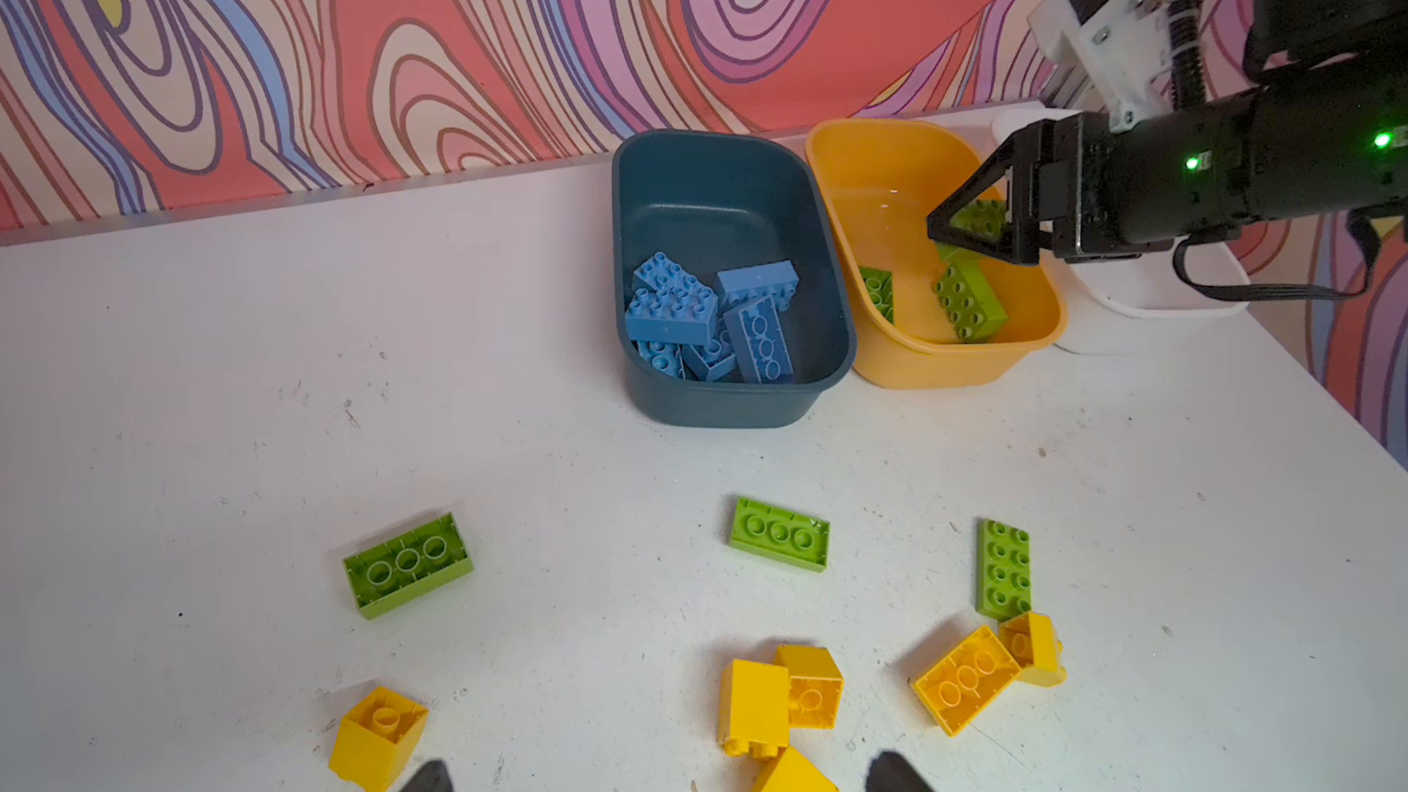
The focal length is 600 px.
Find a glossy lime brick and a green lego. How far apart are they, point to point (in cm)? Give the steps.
Glossy lime brick: pixel (1002, 545), depth ≈ 40.8 cm
Green lego: pixel (419, 560), depth ≈ 35.0 cm
Gap across the image ≈ 37.4 cm
Depth gap = 40.8 − 35.0 = 5.8 cm
Straight-line distance = √(gap across the image² + depth gap²) = √(37.4² + 5.8²) = 37.8 cm
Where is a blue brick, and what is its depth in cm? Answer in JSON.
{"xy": [752, 322], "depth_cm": 42.5}
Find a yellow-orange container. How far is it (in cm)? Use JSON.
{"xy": [890, 165], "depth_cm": 56.9}
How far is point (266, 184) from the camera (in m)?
0.513
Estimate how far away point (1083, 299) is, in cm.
47.4
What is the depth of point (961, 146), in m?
0.534
